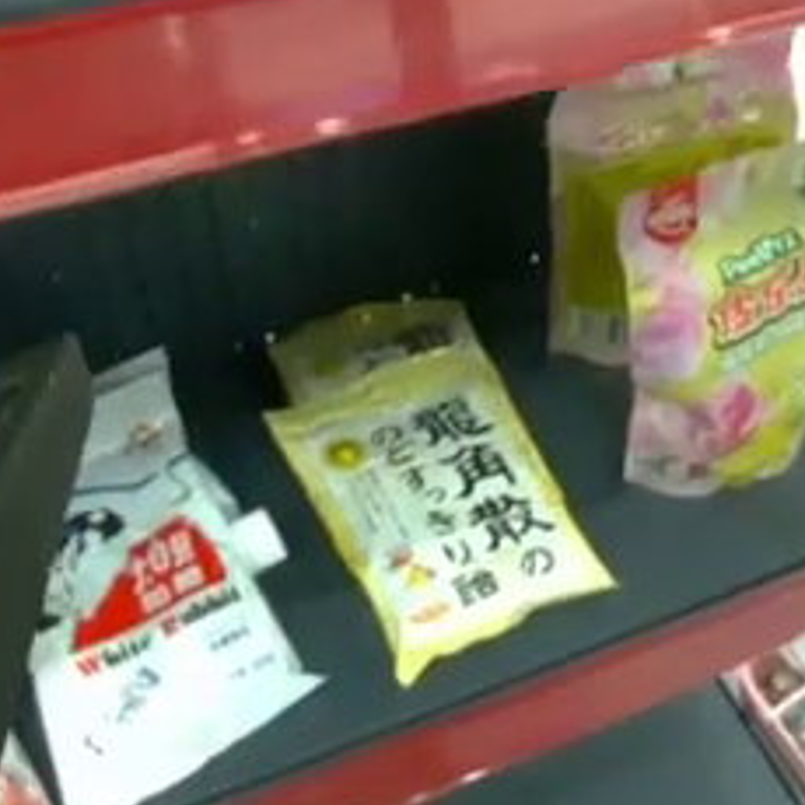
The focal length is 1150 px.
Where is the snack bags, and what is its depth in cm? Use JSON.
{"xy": [439, 484], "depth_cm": 65.6}
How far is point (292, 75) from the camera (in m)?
0.277
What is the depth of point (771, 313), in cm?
62.2
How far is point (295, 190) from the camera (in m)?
0.687
